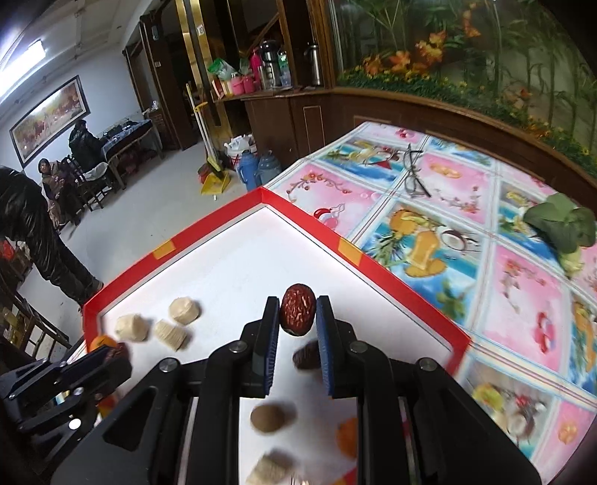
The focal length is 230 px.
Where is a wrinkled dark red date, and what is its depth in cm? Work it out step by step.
Position in the image: (297, 309)
Endpoints: (295, 335), (300, 283)
Apparent span = √((300 − 295)² + (335 − 283)²) = 52 px
Real span ≈ 2.6 cm
Depth = focal length × real span ÷ apparent span = 230 × 2.6 ÷ 52 = 11.5 cm
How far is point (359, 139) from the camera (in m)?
0.381
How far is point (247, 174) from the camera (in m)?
1.483
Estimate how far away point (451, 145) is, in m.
0.311
